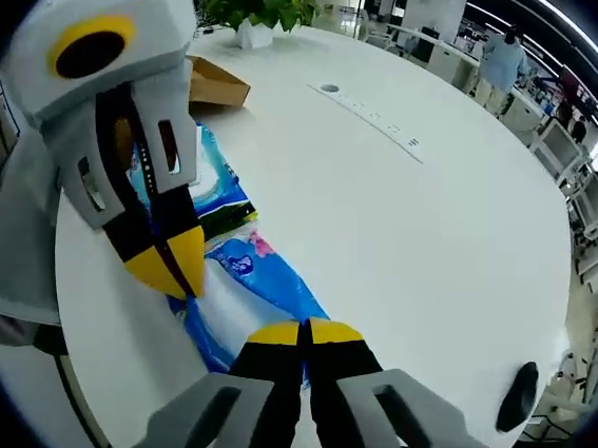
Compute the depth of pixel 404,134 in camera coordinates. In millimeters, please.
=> Looks like 329 mm.
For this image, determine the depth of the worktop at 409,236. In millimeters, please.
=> 227 mm from the camera.
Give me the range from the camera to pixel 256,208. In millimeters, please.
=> Around 237 mm.
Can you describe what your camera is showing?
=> Two grippers with yellow and black fingertips are at a blue plastic package on a white table, with a plant, an open cardboard box and an office-like room with a standing person beyond.
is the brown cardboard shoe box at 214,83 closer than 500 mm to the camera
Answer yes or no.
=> yes
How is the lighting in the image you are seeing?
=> The scene is brightly lit, with the white surfaces looking washed out and the corners of the image dark.
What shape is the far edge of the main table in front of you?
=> The table's far edge looks curved and rounded in this view.
